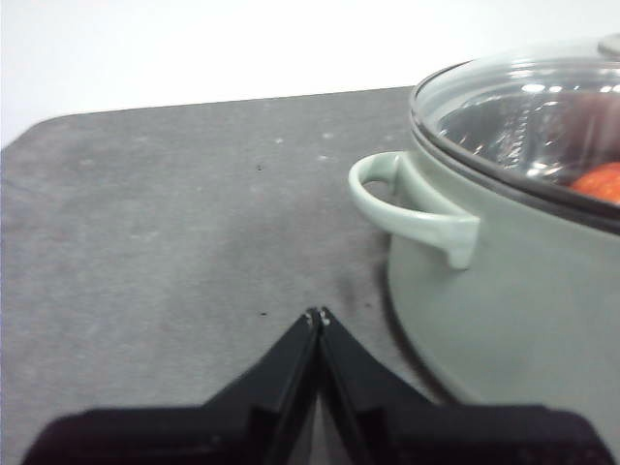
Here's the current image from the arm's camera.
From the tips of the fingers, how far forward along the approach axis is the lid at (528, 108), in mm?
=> 192
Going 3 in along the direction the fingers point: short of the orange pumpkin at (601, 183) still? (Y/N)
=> Y
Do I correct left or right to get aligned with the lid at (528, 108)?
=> right
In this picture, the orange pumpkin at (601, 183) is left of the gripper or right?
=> right
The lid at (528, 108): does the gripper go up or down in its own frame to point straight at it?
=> up
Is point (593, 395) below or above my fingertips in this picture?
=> below
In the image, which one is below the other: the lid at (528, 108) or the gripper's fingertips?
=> the gripper's fingertips
